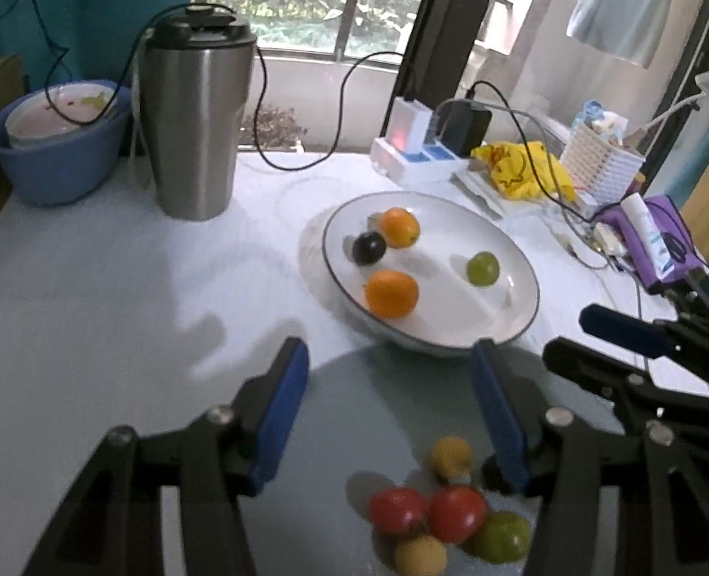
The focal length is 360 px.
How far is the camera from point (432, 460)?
17.9 centimetres

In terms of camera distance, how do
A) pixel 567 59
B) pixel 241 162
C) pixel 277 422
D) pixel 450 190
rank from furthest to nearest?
1. pixel 567 59
2. pixel 450 190
3. pixel 241 162
4. pixel 277 422

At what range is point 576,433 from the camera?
66 mm

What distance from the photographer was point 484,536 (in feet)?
0.466

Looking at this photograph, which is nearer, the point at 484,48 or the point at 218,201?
the point at 218,201

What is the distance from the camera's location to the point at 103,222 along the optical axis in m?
0.256

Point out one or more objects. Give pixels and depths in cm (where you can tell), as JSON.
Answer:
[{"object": "steel tumbler", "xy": [195, 124], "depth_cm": 22.0}, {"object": "grey round plate", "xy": [330, 554], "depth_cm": 14.5}, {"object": "blue bowl", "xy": [59, 154]}, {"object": "white plate", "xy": [531, 301], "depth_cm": 25.9}]

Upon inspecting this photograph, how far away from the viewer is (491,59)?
5.709 ft

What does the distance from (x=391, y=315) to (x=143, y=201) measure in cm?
24.5

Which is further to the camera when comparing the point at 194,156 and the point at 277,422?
the point at 194,156

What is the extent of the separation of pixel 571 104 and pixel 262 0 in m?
1.750

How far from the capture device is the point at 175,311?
0.224 metres

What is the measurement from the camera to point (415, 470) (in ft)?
0.608

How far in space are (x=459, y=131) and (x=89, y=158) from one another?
1.331ft

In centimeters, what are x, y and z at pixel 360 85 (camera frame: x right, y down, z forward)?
(1.8, -107.6, 171.0)

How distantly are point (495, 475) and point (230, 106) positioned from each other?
29.5 centimetres

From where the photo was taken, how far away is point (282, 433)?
0.301 ft

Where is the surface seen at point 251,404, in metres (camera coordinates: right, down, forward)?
(-0.026, 0.030, 0.086)
